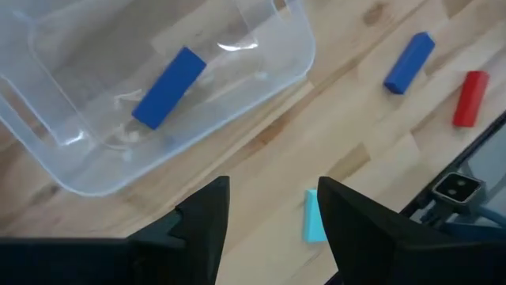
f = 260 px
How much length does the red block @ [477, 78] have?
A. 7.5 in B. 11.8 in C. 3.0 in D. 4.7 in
C.
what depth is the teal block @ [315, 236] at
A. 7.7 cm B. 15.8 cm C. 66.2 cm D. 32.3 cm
D.
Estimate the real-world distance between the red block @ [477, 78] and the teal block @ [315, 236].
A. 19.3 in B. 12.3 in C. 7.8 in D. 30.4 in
B.
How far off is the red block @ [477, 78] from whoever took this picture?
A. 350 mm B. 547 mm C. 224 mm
A.
